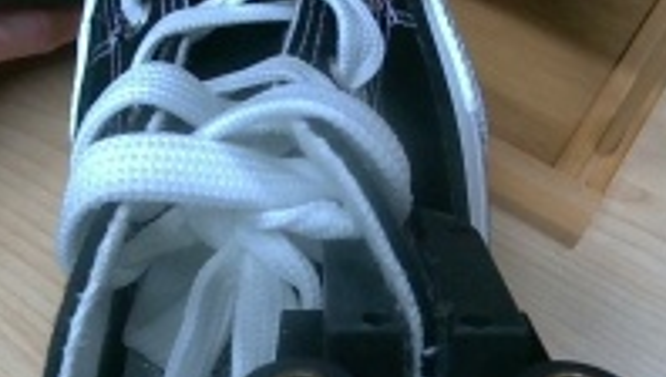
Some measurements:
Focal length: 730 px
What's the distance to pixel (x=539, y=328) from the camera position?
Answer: The depth is 248 mm.
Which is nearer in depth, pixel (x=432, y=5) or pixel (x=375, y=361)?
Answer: That would be pixel (x=375, y=361).
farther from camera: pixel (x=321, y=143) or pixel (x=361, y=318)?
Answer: My answer is pixel (x=321, y=143).
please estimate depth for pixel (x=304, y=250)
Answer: Close to 109 mm.
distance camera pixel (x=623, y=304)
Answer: Somewhere near 252 mm.
